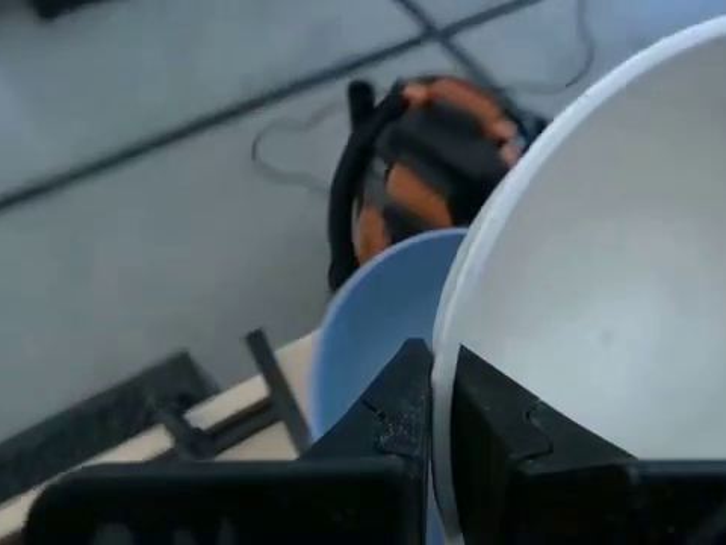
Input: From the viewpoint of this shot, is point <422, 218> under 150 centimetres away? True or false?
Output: True
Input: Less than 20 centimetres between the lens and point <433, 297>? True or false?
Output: False
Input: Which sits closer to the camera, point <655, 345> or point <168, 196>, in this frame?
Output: Point <655, 345>
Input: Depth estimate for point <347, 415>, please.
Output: 7.0 centimetres
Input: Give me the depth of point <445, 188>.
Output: 94.6 centimetres
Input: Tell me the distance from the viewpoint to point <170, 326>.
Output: 136.2 centimetres
